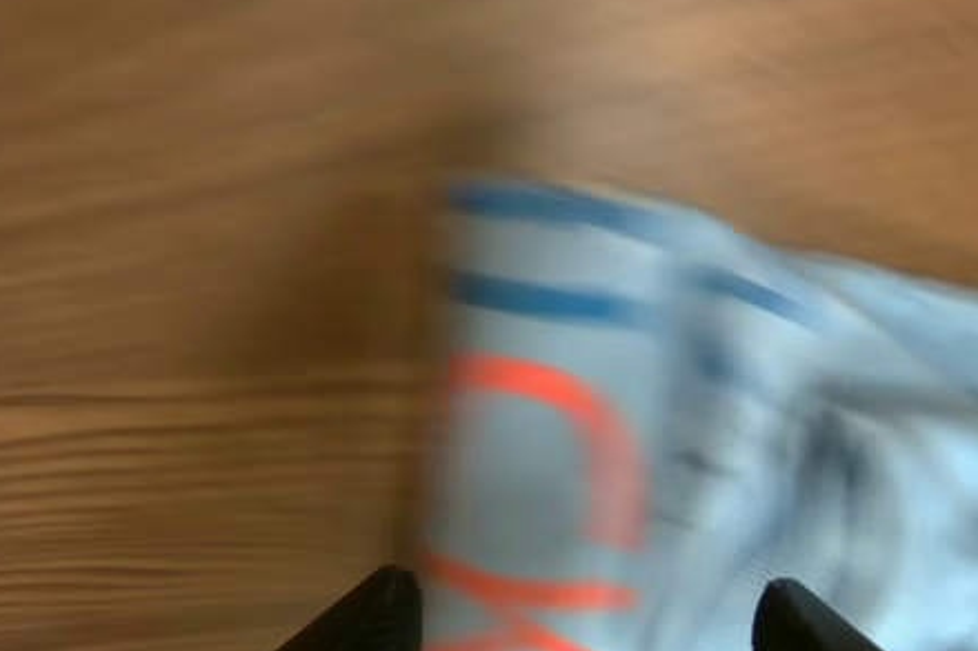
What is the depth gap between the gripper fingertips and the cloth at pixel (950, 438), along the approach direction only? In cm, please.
11.4
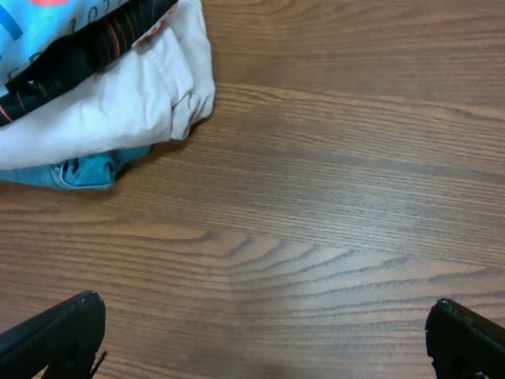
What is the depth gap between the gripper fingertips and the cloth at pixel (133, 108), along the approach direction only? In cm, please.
21.7
